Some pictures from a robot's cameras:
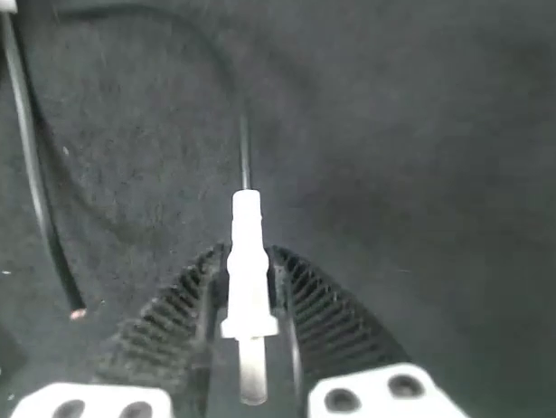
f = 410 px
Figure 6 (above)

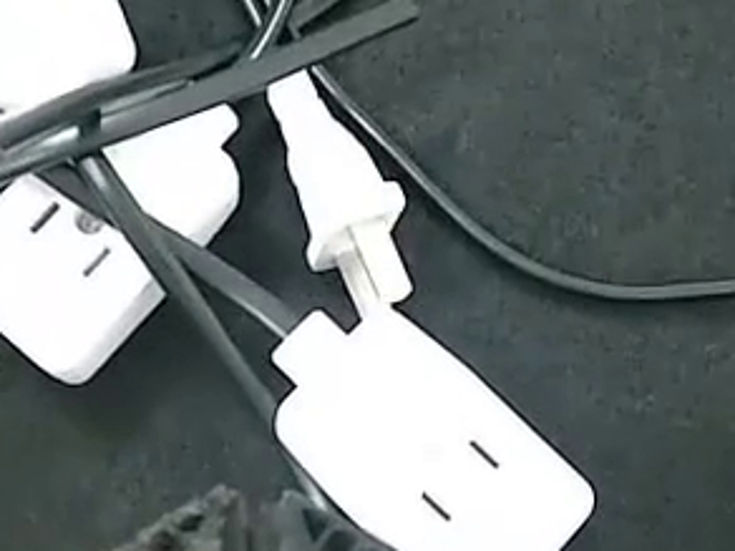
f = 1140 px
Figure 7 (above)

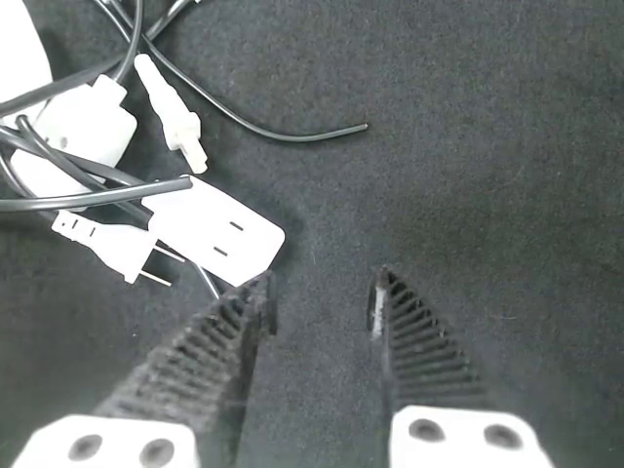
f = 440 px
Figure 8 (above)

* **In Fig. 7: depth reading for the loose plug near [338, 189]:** 19.6 centimeters
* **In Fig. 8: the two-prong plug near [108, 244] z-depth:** 18.0 centimeters
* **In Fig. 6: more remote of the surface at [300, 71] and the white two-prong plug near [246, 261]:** the surface at [300, 71]
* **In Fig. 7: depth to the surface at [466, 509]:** 17.4 centimeters
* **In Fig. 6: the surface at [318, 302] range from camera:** 10.5 centimeters
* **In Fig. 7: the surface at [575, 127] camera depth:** 22.0 centimeters
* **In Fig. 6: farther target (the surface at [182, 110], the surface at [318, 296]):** the surface at [182, 110]
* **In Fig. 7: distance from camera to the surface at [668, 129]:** 22.0 centimeters
